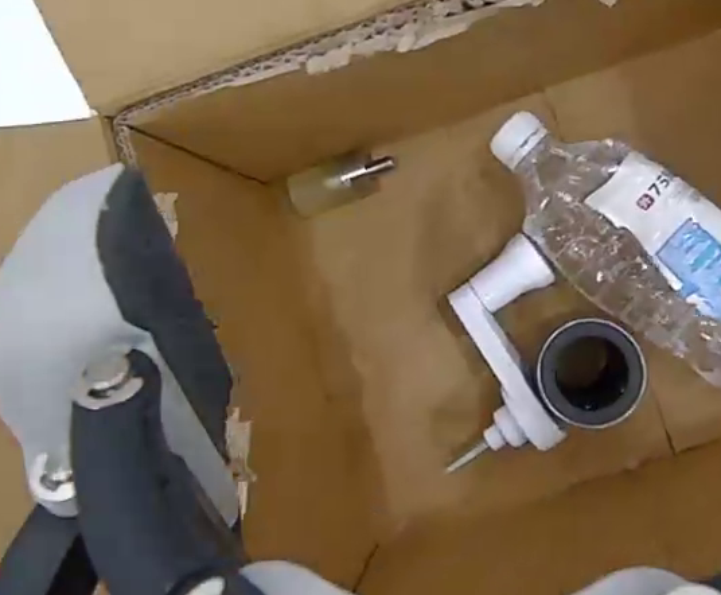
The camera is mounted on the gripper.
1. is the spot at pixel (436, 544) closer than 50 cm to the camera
Yep.
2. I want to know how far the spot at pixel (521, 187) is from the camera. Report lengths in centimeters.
About 36.3 cm.
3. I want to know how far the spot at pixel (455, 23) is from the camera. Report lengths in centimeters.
About 22.5 cm.
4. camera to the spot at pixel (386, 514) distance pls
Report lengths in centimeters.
About 38.1 cm.
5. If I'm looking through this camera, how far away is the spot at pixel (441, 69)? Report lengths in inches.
About 10.5 in.
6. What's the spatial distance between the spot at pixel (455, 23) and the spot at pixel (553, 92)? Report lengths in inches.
About 6.1 in.
